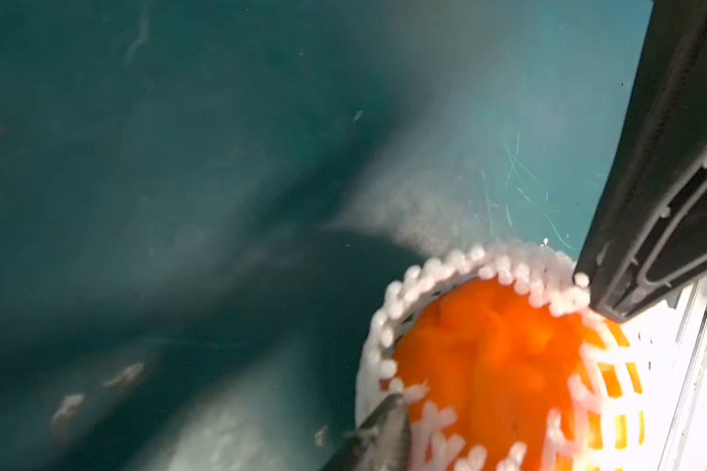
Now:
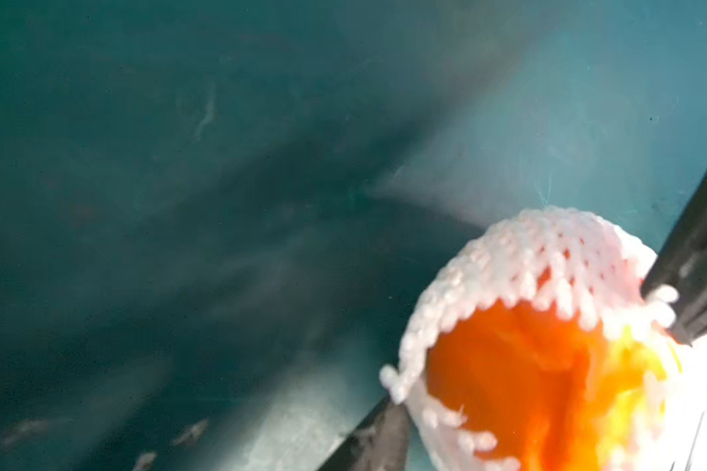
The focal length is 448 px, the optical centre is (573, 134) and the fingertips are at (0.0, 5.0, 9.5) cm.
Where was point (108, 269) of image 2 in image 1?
[22, 195]
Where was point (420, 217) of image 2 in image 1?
[380, 165]
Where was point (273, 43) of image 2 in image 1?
out of view
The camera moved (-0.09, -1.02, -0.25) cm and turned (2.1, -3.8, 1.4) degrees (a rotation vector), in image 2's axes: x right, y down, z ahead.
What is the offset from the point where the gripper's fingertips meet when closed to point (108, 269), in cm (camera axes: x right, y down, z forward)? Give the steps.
In image 1: (22, 195)
Lens distortion: small, but non-square pixels can throw off triangulation
Estimated depth ≈ 9.5 cm
Right of the camera ≈ -9.9 cm
Down from the camera ≈ 2.7 cm
Offset = (right, down, depth) - fingertips = (-9.9, 2.7, 9.5) - (0.0, 5.0, 9.5) = (-9.9, -2.3, 0.0) cm
Between the fingers? no
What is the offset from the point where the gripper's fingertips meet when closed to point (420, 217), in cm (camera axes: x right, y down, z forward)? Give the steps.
In image 1: (380, 165)
Lens distortion: small, but non-square pixels can throw off triangulation
Estimated depth ≈ 15.1 cm
Right of the camera ≈ -5.2 cm
Down from the camera ≈ 2.6 cm
Offset = (right, down, depth) - fingertips = (-5.2, 2.6, 15.1) - (0.0, 5.0, 9.5) = (-5.2, -2.4, 5.6) cm
Between the fingers? no
